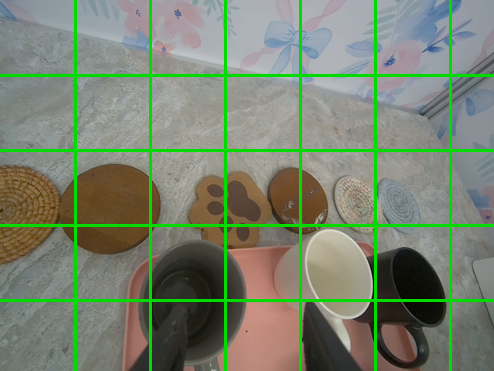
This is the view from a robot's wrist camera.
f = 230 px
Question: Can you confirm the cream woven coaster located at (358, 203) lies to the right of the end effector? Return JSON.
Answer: {"answer": true}

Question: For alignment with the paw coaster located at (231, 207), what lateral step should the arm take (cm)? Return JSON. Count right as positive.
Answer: {"right_cm": -1.6}

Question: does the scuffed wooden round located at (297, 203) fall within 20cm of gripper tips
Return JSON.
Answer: {"answer": false}

